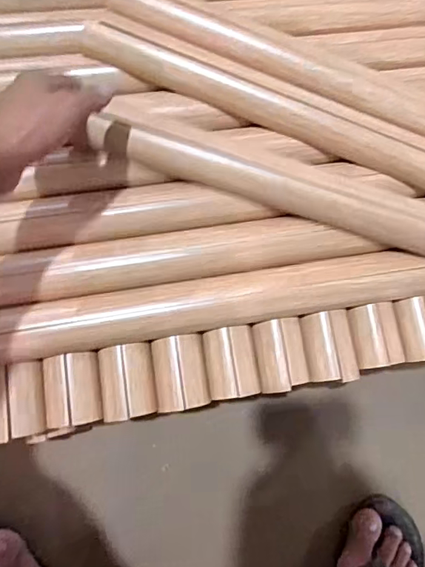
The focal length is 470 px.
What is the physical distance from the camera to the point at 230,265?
0.455 m

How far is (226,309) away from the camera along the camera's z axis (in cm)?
45.3

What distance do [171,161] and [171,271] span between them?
10.5 cm

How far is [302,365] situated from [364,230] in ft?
0.482

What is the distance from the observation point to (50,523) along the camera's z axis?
0.532 metres

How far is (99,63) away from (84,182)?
0.131 meters

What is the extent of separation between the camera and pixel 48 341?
0.433 m

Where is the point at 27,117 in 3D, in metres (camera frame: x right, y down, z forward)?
(-0.124, -0.112, 0.312)

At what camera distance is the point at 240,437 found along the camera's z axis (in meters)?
0.583

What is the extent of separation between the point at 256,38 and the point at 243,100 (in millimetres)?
72

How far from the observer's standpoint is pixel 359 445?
0.578 m

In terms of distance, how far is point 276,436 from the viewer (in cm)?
58.1

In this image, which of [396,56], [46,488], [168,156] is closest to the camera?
[168,156]

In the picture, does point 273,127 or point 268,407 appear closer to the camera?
point 273,127

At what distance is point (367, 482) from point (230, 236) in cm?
34.4

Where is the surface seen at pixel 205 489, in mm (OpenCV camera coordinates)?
(-8, 243, 573)

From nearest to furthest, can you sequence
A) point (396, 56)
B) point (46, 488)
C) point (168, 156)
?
point (168, 156)
point (396, 56)
point (46, 488)

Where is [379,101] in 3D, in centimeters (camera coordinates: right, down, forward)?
(17.0, -18.6, 46.0)

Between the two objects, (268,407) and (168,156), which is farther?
(268,407)

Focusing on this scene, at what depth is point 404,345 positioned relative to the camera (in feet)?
1.577

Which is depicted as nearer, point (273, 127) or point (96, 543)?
point (273, 127)

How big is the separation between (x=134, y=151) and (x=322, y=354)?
0.887ft

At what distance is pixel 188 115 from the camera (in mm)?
461
